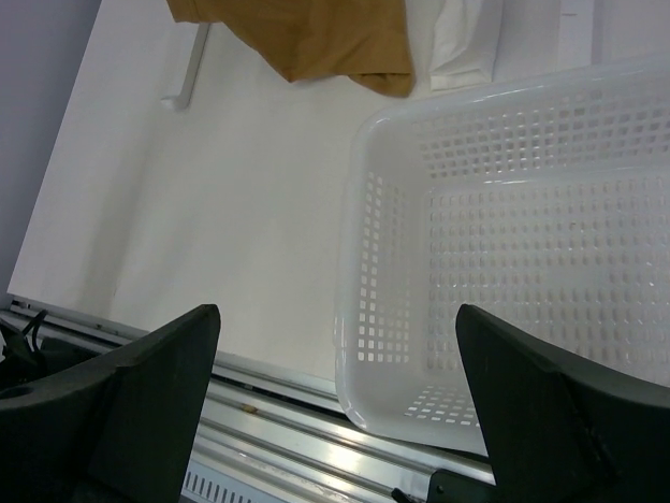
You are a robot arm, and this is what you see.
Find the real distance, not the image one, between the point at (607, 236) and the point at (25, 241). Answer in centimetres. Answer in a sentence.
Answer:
The point at (607, 236) and the point at (25, 241) sit about 88.0 centimetres from each other.
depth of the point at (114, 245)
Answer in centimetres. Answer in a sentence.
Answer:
The scene depth at the point at (114, 245) is 63.8 centimetres.
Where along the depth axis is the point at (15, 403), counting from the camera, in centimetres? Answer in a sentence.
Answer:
The distance between the lens and the point at (15, 403) is 6.3 centimetres.
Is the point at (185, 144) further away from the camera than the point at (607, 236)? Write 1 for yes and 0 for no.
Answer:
1
